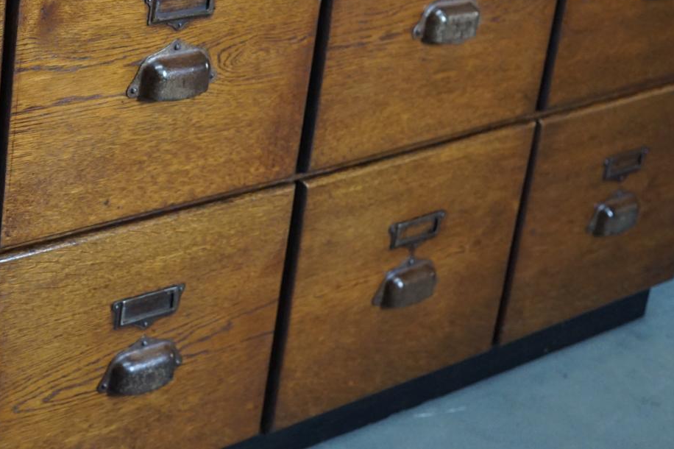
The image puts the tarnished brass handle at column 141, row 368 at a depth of 6.9ft.
